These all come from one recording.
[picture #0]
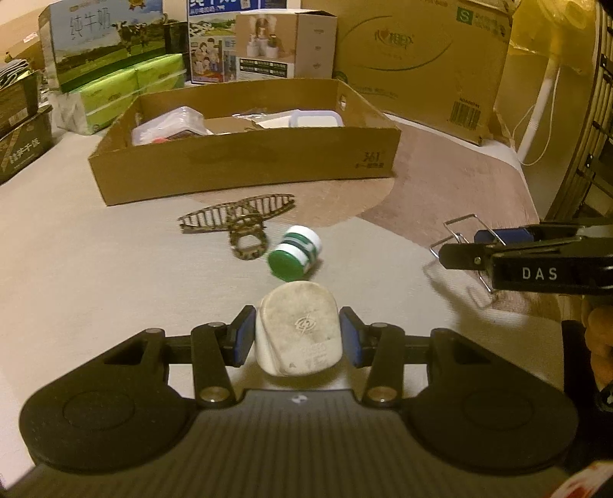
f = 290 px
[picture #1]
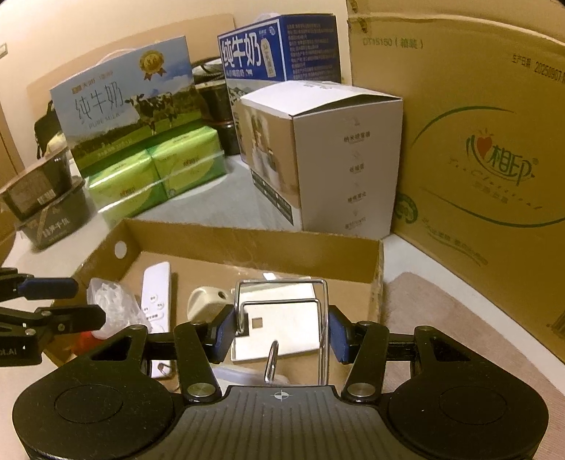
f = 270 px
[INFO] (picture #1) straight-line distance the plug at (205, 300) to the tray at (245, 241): 8 cm
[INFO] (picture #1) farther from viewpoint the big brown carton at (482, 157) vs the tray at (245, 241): the tray
